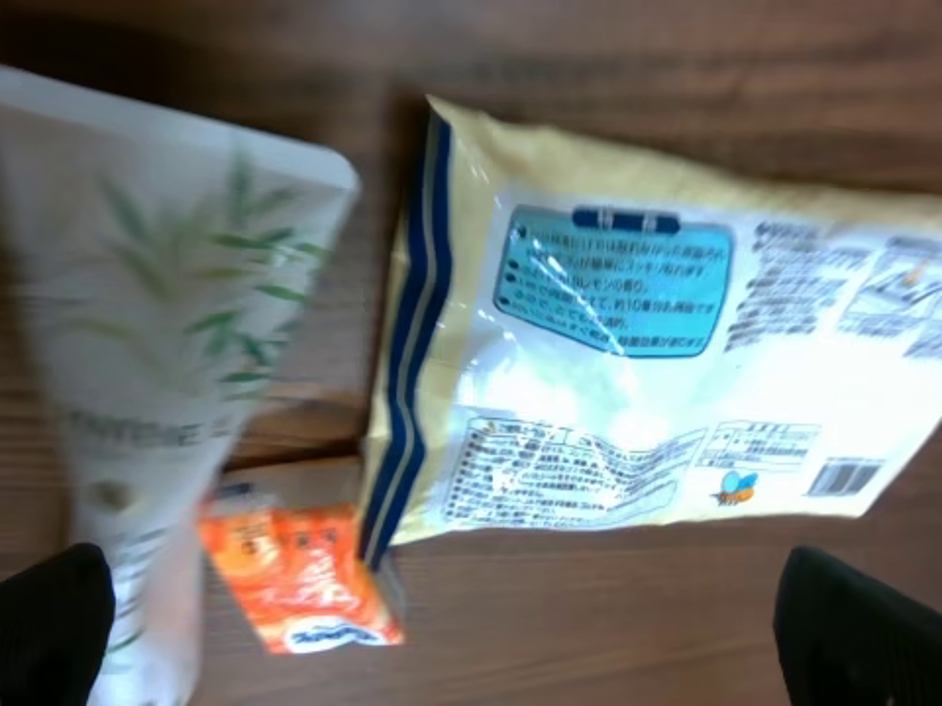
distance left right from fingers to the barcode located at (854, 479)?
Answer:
right 151 millimetres
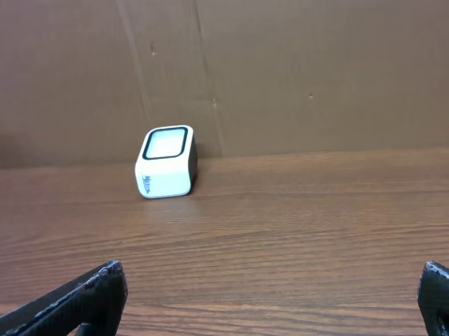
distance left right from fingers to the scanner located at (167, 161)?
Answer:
left 171 millimetres
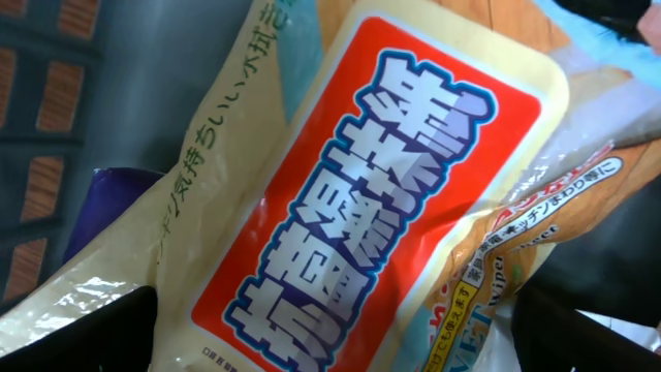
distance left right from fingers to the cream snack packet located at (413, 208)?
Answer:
right 19 millimetres
